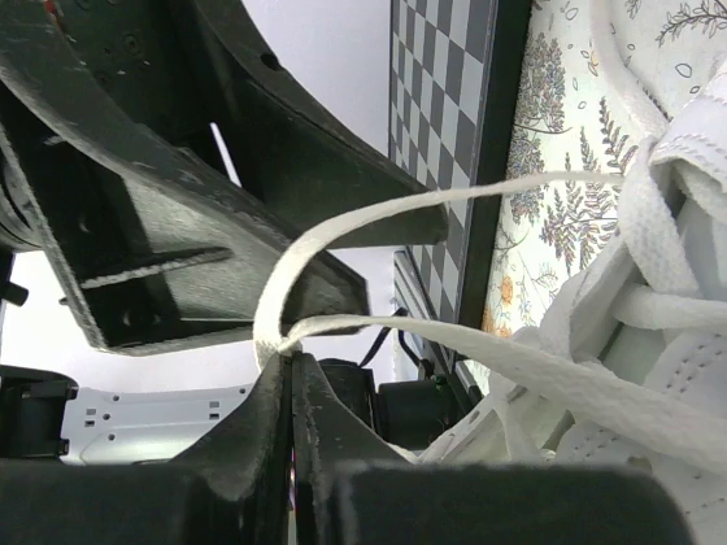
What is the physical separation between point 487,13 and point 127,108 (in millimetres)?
226

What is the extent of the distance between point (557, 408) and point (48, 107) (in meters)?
0.132

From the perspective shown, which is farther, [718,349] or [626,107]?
[626,107]

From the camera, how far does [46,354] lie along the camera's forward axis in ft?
2.448

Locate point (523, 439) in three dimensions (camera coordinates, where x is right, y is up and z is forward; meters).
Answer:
(0.032, -0.034, 0.117)

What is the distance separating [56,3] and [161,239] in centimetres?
7.6

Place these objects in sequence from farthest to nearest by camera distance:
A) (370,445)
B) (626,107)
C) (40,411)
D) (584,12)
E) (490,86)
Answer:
(40,411)
(490,86)
(584,12)
(626,107)
(370,445)

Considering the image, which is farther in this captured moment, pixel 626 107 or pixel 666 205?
pixel 626 107

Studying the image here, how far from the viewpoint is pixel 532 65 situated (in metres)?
0.319

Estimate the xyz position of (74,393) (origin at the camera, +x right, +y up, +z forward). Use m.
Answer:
(-0.250, -0.105, 0.455)

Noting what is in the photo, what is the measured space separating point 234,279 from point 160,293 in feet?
0.110

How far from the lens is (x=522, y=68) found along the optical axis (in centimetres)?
33.4

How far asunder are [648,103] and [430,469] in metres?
0.229

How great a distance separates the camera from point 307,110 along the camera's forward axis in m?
0.173

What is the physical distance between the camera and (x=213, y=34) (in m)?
0.174

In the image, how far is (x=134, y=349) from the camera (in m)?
0.155

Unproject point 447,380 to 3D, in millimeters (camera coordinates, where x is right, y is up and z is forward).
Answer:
(74, -98, 515)

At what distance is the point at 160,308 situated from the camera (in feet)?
0.532

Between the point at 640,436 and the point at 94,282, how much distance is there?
13.4 cm

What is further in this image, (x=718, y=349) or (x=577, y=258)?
(x=577, y=258)

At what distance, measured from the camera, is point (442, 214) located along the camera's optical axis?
0.535 feet

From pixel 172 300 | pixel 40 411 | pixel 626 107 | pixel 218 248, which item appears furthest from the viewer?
pixel 40 411

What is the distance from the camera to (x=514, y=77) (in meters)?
0.334
